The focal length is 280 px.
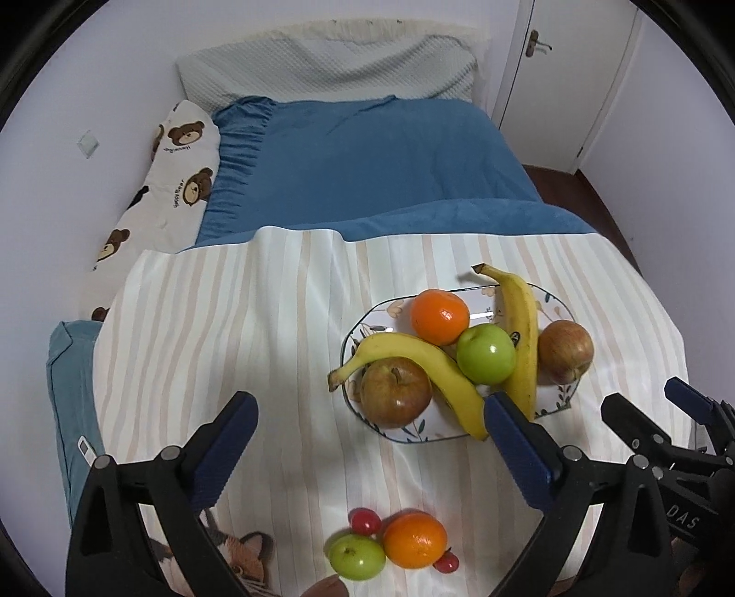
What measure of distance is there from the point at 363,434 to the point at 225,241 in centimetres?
30.1

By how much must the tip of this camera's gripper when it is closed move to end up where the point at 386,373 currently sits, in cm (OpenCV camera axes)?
(1.5, 1.8, 10.8)

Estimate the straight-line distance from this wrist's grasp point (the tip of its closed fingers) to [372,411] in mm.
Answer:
116

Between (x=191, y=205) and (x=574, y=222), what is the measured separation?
3.444 ft

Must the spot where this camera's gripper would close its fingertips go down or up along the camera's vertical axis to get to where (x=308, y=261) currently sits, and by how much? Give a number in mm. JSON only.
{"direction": "up", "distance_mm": 91}

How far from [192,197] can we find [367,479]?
0.983 metres

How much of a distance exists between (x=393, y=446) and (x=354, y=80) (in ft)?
4.788

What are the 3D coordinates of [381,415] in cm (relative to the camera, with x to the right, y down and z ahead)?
(1.1, 9.0, 23.1)

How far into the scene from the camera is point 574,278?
31.3cm

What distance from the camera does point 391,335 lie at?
0.282m

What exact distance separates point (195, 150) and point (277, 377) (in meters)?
1.039

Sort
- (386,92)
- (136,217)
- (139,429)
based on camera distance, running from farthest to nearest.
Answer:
(386,92) > (136,217) > (139,429)

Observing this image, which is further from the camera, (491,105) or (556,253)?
(491,105)

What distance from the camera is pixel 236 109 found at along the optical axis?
981mm

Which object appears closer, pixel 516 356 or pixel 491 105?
pixel 516 356

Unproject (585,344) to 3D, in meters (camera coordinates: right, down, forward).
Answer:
(0.214, 0.032, 0.215)

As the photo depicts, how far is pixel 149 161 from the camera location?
2.525 ft

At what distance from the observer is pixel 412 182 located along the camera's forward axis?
2.706ft

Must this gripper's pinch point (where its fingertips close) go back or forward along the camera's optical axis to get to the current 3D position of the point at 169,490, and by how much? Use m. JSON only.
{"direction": "back", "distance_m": 0.083}

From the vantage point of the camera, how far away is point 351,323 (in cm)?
31.1

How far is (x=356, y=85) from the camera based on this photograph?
103.8cm

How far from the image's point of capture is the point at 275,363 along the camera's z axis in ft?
0.856

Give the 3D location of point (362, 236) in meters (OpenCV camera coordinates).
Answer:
(-0.008, -0.092, 0.336)

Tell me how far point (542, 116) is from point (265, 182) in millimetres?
1705

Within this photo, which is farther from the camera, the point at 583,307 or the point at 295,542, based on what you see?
the point at 583,307

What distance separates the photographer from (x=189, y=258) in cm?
33.1

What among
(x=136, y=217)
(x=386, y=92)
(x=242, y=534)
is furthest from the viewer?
(x=386, y=92)
